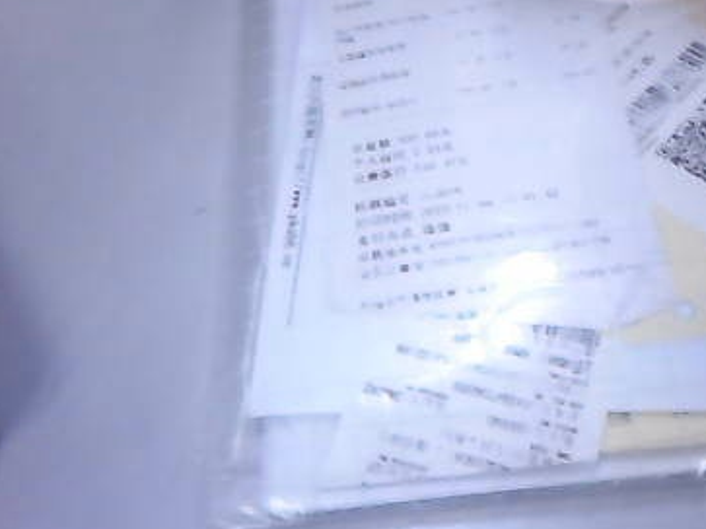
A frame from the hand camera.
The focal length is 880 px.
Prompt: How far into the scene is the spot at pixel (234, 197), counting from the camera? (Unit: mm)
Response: 241 millimeters, roughly.

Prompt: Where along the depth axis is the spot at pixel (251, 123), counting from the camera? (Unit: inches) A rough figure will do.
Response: 10 inches from the camera.

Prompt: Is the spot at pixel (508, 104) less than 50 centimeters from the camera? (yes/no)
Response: yes

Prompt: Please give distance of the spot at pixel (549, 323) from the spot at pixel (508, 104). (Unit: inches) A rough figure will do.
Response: Looks like 3 inches.

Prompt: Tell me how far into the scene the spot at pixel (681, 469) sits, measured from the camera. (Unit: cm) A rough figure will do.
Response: 18 centimeters, roughly.

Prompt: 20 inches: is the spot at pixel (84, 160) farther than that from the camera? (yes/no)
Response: no

